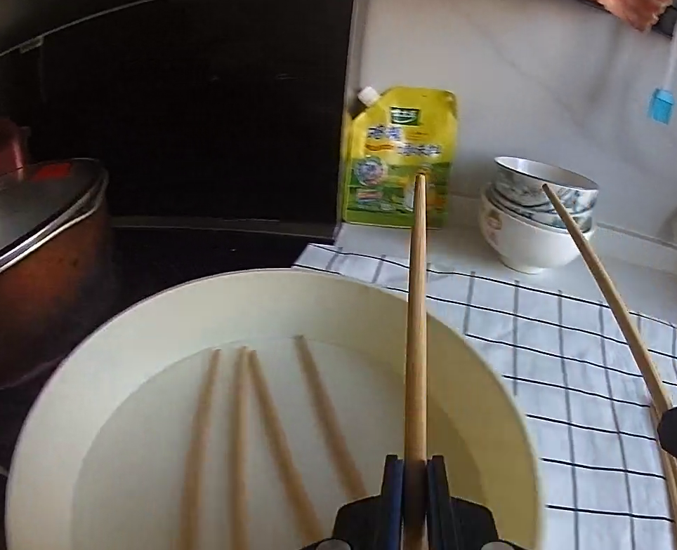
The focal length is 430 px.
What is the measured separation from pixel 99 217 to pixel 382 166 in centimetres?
33.1

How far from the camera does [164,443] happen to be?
24.9cm

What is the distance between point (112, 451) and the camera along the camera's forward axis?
24.1 centimetres

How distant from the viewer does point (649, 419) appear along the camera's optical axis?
286mm

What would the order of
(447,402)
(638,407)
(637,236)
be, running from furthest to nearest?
(637,236), (638,407), (447,402)

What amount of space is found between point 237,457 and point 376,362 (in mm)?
121

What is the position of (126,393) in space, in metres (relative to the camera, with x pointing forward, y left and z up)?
(0.277, 0.156, -0.076)

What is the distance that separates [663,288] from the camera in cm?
46.9

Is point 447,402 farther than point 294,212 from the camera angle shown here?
No

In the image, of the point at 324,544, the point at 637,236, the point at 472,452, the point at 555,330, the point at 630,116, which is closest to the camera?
the point at 324,544

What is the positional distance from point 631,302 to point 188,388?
48.8 cm

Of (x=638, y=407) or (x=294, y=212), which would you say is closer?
(x=638, y=407)

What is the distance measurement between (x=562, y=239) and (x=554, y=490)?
25.6 centimetres

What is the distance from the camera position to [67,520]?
19.4 cm

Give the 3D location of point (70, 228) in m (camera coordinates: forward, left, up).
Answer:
(0.237, 0.172, 0.038)

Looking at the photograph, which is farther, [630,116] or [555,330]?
[630,116]

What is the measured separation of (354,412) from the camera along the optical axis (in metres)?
0.271

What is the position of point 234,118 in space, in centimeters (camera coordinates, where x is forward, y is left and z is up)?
(45.3, 11.9, 17.7)

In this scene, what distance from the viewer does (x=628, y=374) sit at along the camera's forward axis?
13.05 inches

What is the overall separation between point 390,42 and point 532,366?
0.390 m

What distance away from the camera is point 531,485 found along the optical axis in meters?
0.172

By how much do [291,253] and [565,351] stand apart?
30.2 cm

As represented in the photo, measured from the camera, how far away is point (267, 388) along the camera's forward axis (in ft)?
0.934
